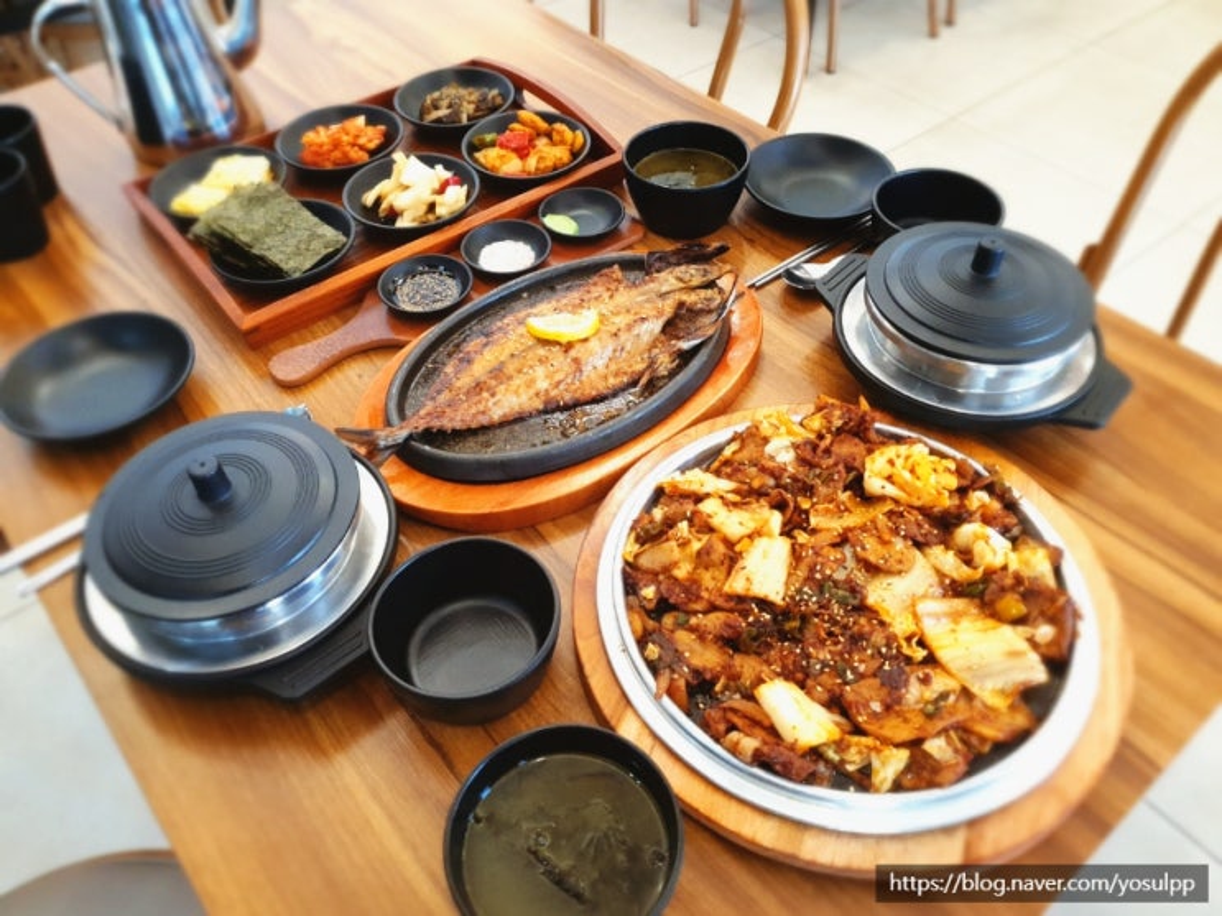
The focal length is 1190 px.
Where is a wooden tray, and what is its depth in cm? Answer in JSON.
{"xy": [859, 846], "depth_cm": 63.0}
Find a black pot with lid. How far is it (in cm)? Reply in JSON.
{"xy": [974, 328], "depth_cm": 79.0}
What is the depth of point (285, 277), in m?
0.944
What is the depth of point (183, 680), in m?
0.683
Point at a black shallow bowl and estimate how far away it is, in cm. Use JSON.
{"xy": [466, 629], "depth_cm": 74.6}
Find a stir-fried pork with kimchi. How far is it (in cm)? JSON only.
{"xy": [844, 604], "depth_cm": 72.6}
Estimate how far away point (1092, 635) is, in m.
0.692
